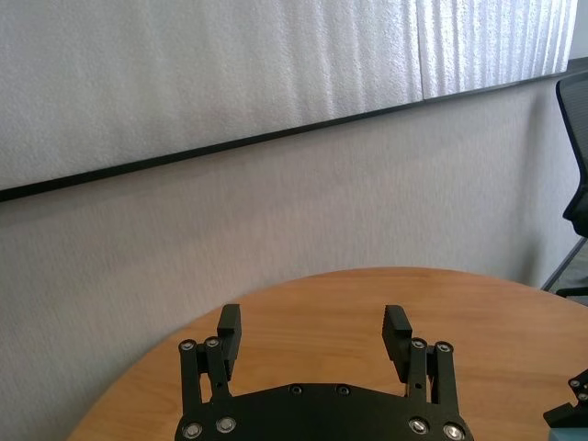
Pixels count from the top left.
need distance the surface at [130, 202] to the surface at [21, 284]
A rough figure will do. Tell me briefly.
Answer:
Around 152 mm, point to point.
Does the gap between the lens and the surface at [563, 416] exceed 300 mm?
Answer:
no
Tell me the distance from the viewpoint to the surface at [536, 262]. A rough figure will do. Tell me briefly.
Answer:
1630 mm or so.
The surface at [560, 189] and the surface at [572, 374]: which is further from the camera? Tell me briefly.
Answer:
The surface at [560, 189] is more distant.
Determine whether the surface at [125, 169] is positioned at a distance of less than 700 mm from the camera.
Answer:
yes
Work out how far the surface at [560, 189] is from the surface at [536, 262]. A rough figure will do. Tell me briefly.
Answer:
My estimate is 406 mm.
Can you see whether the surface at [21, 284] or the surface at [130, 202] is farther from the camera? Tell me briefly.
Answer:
The surface at [130, 202], I'd say.
